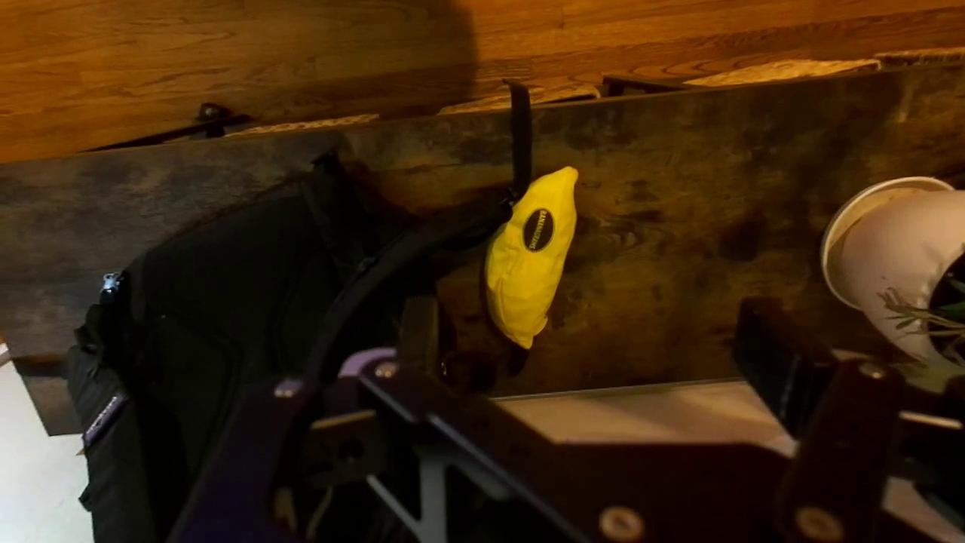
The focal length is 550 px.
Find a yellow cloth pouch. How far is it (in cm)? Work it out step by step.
Position in the image: (531, 243)
Edges: (504, 332), (551, 173)
Span in pixels = √((551 - 504)² + (332 - 173)²) = 166 px
True span ≈ 18.3 cm
Distance = focal length × true span / span in pixels = 550 × 18.3 / 166 = 60.6 cm
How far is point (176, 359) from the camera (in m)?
0.558
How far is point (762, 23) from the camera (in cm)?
128.5
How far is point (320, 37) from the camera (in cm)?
128.8
